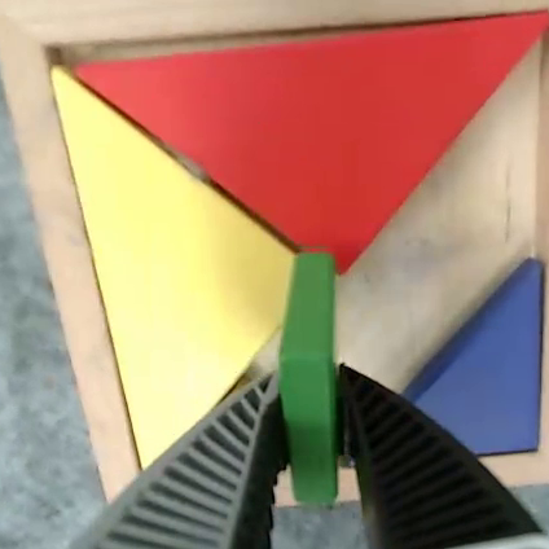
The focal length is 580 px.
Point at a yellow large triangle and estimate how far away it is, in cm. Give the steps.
Position in the image: (168, 298)
Opposite edges: (95, 268), (265, 229)
Apparent size = sqrt((265 - 95)**2 + (268 - 229)**2) = 174 px
Real size ~ 3.9 cm
Distance = focal length * real size / apparent size = 580 * 3.9 / 174 = 13.0 cm
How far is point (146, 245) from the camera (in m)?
0.129
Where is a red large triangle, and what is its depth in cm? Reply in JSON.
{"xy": [324, 144], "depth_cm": 12.4}
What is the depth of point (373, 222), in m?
0.129
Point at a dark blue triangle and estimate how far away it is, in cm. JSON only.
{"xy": [491, 369], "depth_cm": 14.2}
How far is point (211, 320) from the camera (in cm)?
13.4
